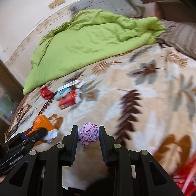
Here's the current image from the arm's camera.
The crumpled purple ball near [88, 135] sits 4.3 in from the camera.
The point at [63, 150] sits 2.6 in from the camera.
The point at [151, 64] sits 12.0 in from the camera.
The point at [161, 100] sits 7.3 in from the camera.
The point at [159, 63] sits 11.3 in from the camera.
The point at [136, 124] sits 6.9 in from the camera.
